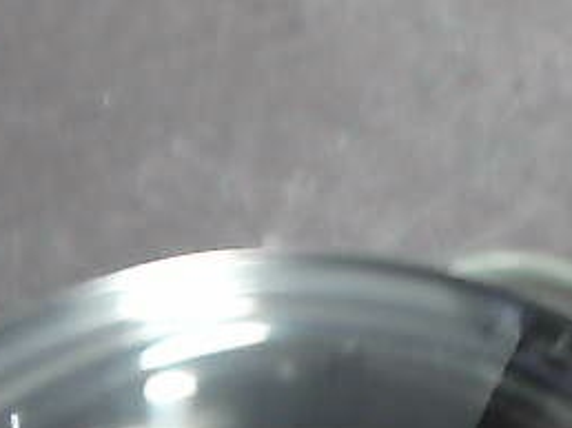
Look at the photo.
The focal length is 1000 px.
distance from the spot at pixel column 422, row 116 to the spot at pixel column 384, row 207 (centimeters)? A rough figure will do. Around 8 cm.
what's the real distance the spot at pixel column 74, row 138 to the spot at pixel column 378, row 162
[centimeters] A rough figure will do. Around 16 cm.
Give the depth of the spot at pixel column 422, row 116 relative to the camera. [centimeters] A rough figure will do. Around 56 cm.
What's the z-distance of the spot at pixel column 508, row 229 from the camera (centimeters)? A rough figure will do. Around 50 cm.
Is the spot at pixel column 384, row 207 nearer than 30 cm to the camera or not? True or false? False.
Compute the depth of the spot at pixel column 72, row 182 in camera coordinates. [centimeters] A rough figure will do. Around 52 cm.
If I'm looking through this camera, how far away is the spot at pixel column 74, row 138 (centimeters)? A rough figure will do. Around 54 cm.
Determine whether the spot at pixel column 378, row 162 is positioned at a distance of less than 120 cm from the camera. True or false? True.
